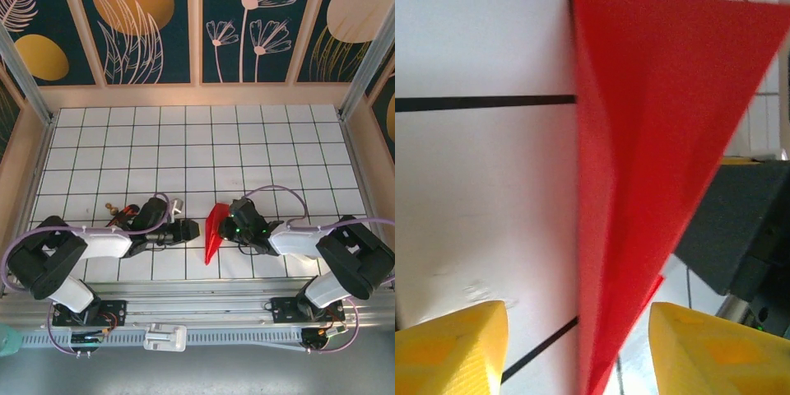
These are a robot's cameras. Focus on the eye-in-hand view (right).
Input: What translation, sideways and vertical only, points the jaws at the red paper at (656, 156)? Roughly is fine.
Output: Shift 30mm right and 32mm up.
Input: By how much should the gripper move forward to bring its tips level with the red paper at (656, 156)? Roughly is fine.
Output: 49mm along the approach axis.
